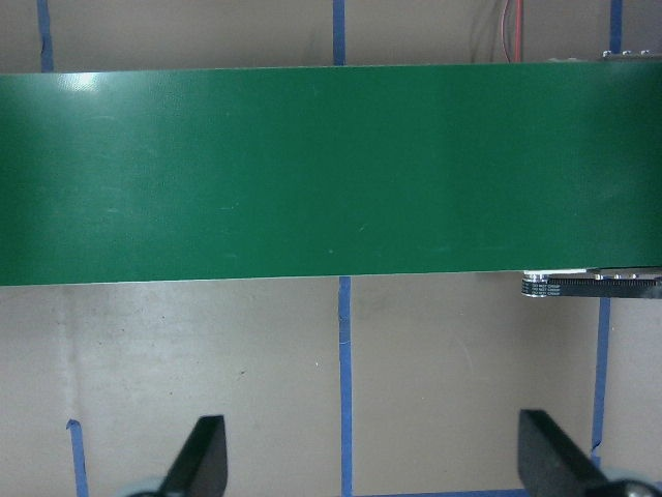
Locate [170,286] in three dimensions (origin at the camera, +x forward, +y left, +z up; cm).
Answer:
(42.2, 14.3, -3.3)

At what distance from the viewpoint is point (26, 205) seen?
0.340 meters

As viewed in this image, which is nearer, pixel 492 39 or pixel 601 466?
pixel 492 39

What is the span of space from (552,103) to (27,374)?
488mm

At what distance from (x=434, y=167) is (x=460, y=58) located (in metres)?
0.123

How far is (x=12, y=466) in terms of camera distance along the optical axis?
43.9 cm

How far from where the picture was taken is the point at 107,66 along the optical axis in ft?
1.302

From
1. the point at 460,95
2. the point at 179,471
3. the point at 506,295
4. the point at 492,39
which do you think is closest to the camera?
the point at 179,471

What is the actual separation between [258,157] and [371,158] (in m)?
0.081

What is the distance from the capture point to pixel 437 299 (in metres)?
0.431

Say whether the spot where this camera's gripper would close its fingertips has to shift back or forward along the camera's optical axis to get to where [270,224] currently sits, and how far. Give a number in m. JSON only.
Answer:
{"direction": "forward", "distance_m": 0.187}

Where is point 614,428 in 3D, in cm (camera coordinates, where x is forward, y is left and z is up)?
(45.3, -26.7, -17.0)

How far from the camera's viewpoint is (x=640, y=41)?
40.7 cm

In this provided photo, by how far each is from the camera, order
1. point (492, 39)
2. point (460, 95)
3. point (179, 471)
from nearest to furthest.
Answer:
point (179, 471) → point (460, 95) → point (492, 39)

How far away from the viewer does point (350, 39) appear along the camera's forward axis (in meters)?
0.400

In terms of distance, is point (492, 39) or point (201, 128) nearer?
point (201, 128)

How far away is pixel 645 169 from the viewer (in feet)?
1.146

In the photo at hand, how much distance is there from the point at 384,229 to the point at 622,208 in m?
0.176

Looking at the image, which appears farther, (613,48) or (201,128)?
(613,48)

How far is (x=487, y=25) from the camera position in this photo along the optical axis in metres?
0.402

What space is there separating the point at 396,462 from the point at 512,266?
22.2 cm

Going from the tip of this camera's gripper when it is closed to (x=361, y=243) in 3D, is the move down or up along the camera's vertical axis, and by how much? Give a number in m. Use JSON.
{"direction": "up", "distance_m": 0.061}

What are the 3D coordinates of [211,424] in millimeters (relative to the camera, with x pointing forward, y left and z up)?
(139, 35, -51)

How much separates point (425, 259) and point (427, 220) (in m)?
0.029

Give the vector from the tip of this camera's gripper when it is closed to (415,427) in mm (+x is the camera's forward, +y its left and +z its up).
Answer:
(287, -64, -108)

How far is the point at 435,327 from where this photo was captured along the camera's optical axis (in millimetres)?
435

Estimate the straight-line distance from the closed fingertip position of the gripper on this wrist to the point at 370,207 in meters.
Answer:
0.207
